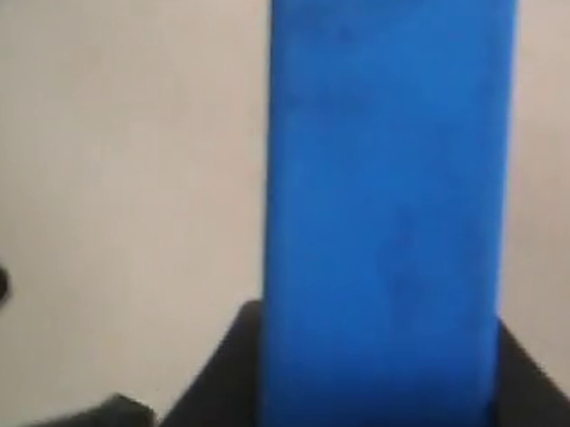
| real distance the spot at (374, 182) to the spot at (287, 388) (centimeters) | 2.1 |
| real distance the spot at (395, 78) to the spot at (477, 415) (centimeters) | 3.2 |
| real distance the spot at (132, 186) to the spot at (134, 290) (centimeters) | 7.6 |
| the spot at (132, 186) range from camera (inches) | 22.2 |
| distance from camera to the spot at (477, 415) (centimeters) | 8.3 |
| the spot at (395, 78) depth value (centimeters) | 7.7 |
